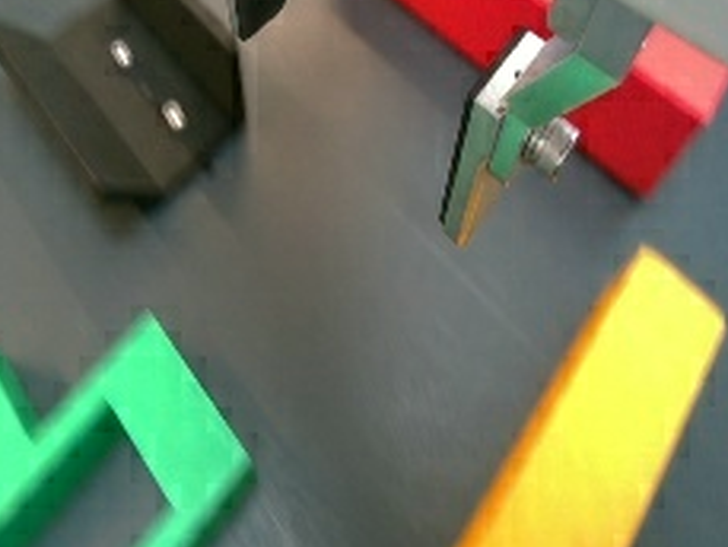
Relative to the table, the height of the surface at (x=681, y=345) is 36 millimetres.
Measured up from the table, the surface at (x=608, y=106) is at 33 millimetres.
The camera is 222 millimetres above the table.
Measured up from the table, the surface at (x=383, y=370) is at 0 millimetres.
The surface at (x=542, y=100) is 145 millimetres above the table.
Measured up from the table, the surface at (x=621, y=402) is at 36 millimetres.
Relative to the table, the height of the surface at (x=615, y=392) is 36 millimetres.
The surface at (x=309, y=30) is 0 millimetres above the table.
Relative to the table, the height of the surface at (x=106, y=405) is 27 millimetres.
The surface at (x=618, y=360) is 36 millimetres above the table.
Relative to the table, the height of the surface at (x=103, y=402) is 29 millimetres.
